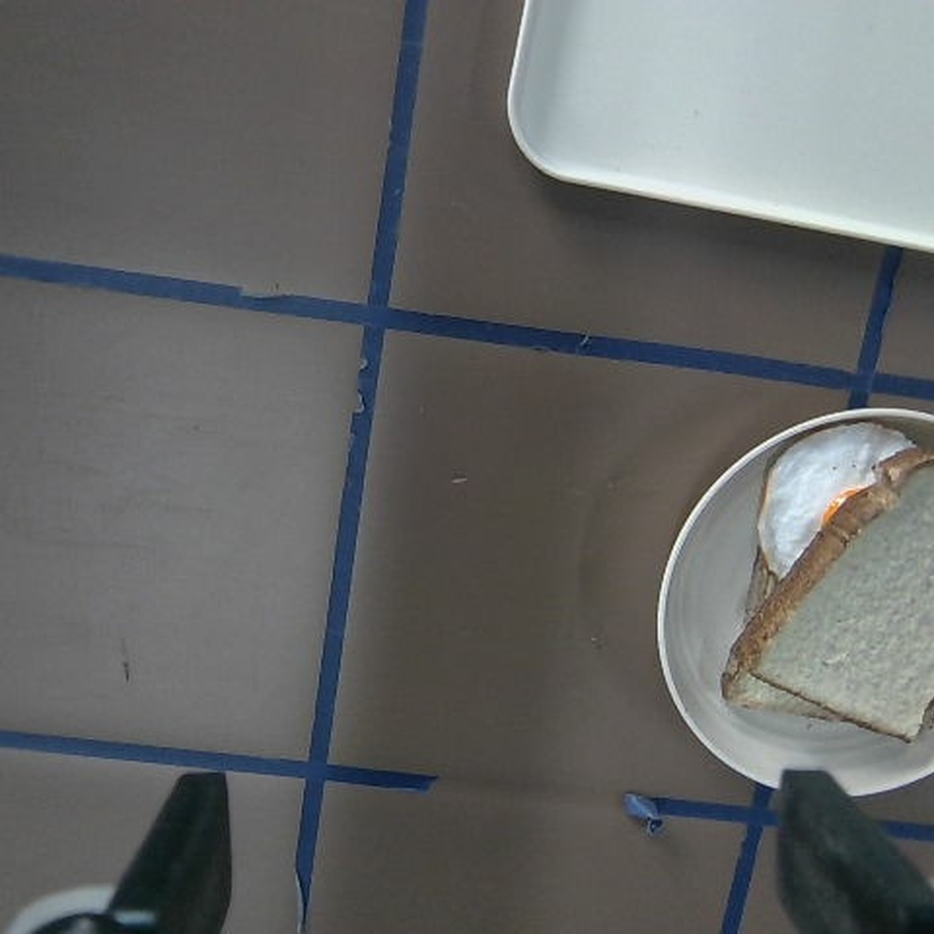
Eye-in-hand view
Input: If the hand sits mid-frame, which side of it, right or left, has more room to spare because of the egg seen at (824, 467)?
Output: left
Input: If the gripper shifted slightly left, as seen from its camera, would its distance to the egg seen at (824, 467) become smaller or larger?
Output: larger
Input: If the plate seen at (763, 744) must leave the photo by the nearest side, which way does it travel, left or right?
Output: right
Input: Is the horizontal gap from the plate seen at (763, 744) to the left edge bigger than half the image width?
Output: yes
